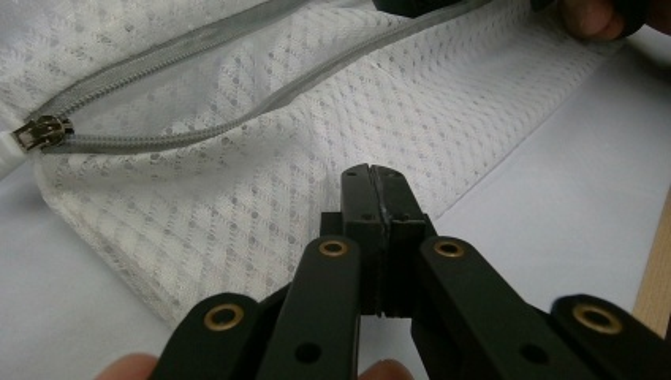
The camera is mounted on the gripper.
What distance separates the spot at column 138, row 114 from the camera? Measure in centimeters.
12.3 cm
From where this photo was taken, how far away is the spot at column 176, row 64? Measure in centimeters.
13.1 cm
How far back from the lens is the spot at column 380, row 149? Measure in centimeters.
16.7 cm
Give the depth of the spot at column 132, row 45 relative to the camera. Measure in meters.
0.118 m
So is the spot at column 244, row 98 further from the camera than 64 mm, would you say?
Yes
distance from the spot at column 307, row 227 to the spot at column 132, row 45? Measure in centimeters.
8.8 cm
